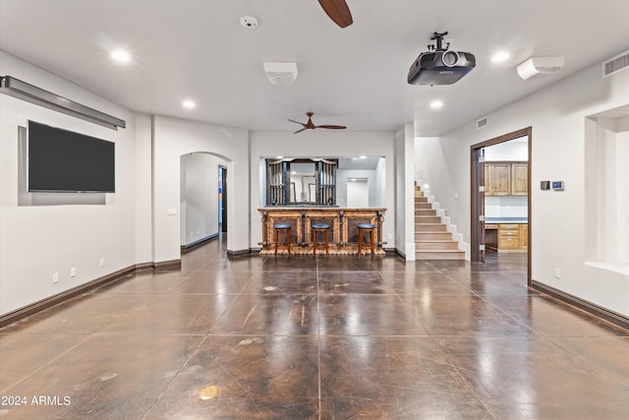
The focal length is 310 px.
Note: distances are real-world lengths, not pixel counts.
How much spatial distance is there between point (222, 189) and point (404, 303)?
1005 centimetres

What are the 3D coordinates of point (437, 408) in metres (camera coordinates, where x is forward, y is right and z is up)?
(2.01, 0.81, -1.30)

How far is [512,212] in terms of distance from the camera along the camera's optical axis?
8.27m

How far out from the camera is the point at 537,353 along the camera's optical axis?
107 inches

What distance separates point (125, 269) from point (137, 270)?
0.97 ft

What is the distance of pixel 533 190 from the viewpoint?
186 inches

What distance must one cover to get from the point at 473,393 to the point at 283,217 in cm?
593

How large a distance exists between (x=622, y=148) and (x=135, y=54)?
234 inches

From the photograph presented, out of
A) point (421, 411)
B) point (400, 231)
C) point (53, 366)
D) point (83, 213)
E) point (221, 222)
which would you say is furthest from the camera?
point (221, 222)

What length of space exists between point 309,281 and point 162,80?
367 centimetres

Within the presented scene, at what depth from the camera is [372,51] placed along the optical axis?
11.2 feet

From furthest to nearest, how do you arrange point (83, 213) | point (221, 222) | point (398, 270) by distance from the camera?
point (221, 222) > point (398, 270) > point (83, 213)

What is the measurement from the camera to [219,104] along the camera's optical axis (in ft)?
17.5

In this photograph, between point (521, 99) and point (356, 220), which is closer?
point (521, 99)

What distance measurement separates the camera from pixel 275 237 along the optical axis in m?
7.57

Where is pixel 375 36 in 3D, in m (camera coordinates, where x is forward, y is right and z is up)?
(3.08, 0.61, 1.73)

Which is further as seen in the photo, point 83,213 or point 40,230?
point 83,213

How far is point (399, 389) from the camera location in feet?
7.28

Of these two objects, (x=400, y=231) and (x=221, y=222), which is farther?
(x=221, y=222)

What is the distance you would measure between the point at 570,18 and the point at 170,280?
6035 millimetres

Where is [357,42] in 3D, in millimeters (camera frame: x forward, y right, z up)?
(3199, 445, 1737)

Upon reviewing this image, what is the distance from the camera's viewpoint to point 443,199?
810cm

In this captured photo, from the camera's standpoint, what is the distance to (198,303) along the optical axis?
158 inches
